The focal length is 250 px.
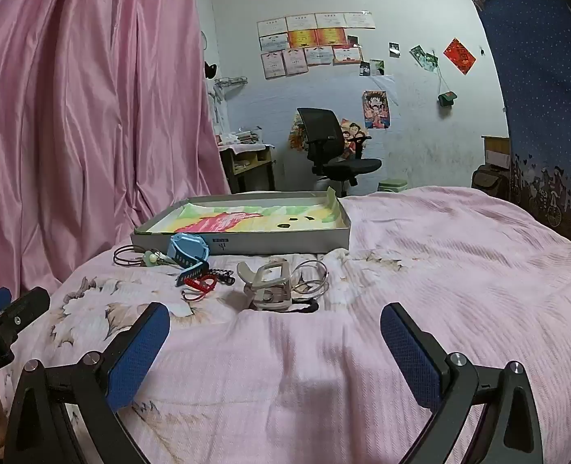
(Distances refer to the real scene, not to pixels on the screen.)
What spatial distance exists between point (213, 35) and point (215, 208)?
2373mm

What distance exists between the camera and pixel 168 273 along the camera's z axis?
277mm

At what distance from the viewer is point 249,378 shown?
130 millimetres

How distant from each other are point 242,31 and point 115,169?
2185 mm

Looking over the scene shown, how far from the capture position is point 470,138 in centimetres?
189.8

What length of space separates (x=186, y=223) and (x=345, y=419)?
0.475 metres

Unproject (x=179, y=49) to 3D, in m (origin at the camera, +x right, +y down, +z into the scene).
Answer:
(-0.605, -1.084, 1.085)

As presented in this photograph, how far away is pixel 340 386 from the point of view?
0.123 meters

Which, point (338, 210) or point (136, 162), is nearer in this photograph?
point (338, 210)

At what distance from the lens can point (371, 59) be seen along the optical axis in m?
1.838

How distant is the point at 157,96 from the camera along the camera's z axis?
101.4 centimetres

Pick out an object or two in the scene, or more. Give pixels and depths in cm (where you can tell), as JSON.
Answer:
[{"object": "shallow cardboard tray", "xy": [271, 241], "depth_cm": 33.8}, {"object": "bed", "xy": [434, 244], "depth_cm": 32.5}, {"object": "red cord bracelet", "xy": [199, 284]}, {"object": "blue plastic watch", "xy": [186, 253], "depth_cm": 28.8}]

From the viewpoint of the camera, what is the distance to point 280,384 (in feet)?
0.428

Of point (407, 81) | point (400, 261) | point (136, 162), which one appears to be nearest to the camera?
point (400, 261)

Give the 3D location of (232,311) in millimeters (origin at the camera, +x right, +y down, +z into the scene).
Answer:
(-50, 75, 224)

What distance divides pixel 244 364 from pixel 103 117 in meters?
0.844

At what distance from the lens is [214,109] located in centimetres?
192.9

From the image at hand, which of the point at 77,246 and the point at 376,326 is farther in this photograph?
the point at 77,246
